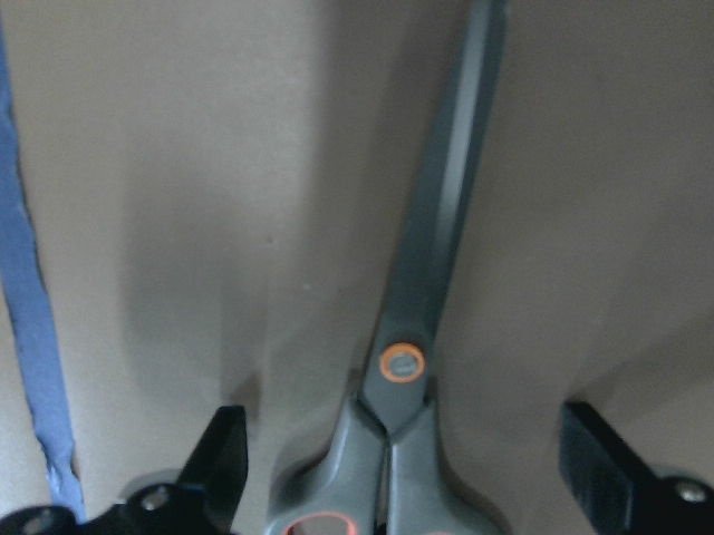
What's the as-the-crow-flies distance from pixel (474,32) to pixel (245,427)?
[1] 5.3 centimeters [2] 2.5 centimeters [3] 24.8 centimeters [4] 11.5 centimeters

4

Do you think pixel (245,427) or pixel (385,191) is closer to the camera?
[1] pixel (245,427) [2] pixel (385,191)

2

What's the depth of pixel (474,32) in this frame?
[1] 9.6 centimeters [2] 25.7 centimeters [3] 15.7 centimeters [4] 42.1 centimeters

1

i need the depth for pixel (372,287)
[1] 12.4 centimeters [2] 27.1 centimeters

1

